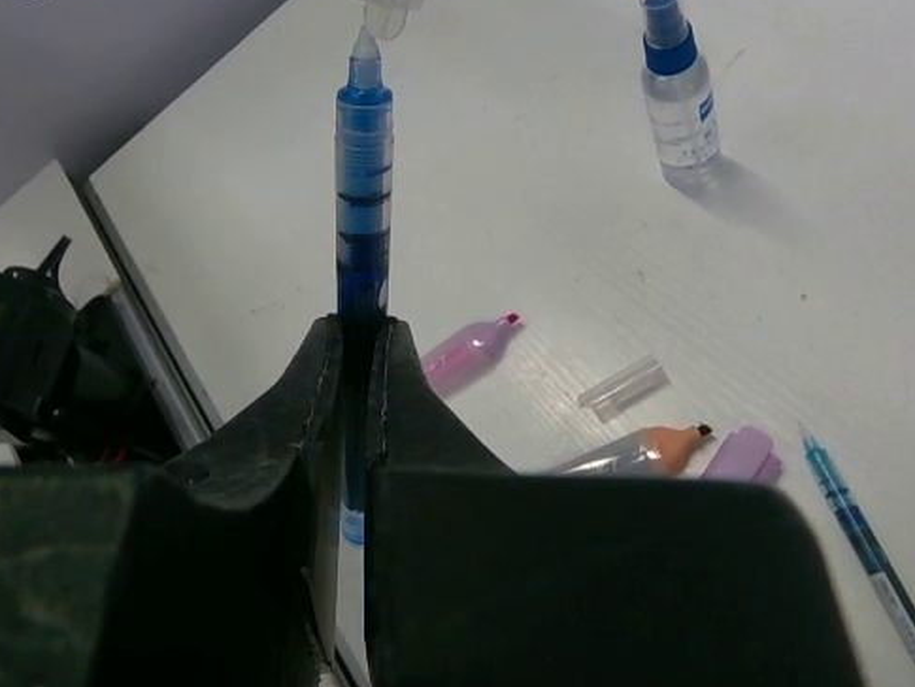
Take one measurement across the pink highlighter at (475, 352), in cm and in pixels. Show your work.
True size ≈ 2.6 cm
Edge pixels: (461, 331), (487, 370)
Apparent size = √((487 - 461)² + (370 - 331)²) = 47 px
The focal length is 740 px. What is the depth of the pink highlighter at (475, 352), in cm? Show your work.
Depth = focal length × true size / apparent size = 740 × 2.6 / 47 = 40.9 cm
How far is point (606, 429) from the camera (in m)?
0.364
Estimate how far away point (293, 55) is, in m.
0.627
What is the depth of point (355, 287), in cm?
13.7
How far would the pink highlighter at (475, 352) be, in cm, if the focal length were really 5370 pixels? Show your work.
Depth = focal length × true size / apparent size = 5370 × 2.6 / 47 = 297.1 cm
